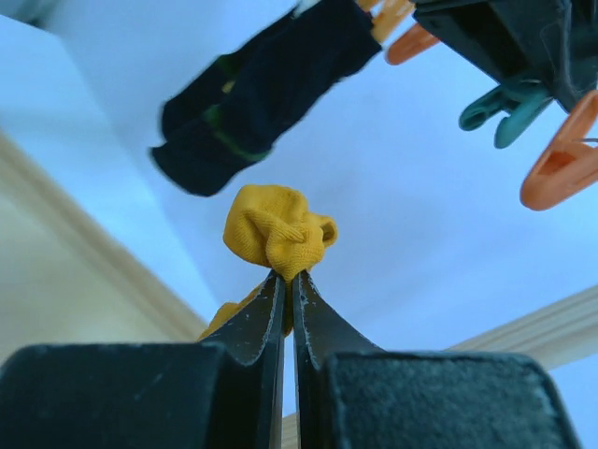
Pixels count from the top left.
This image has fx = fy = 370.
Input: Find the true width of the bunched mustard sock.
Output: 40 mm.
